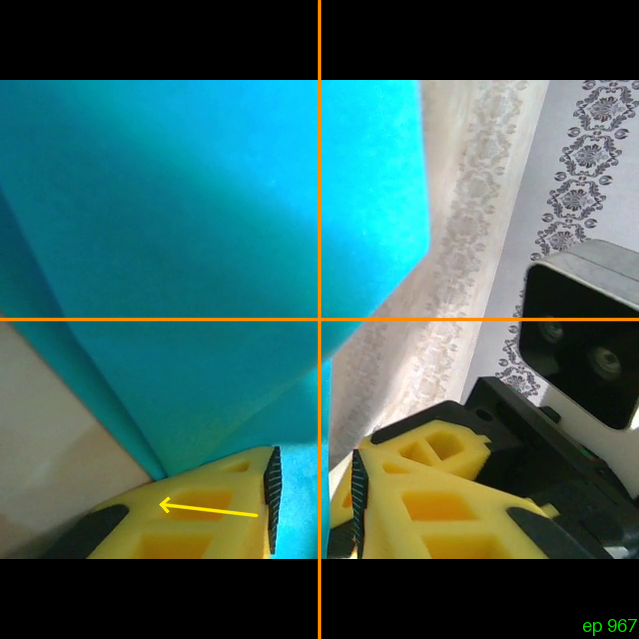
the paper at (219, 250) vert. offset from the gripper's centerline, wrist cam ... Up 54 millimeters.
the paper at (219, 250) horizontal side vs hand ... Left.
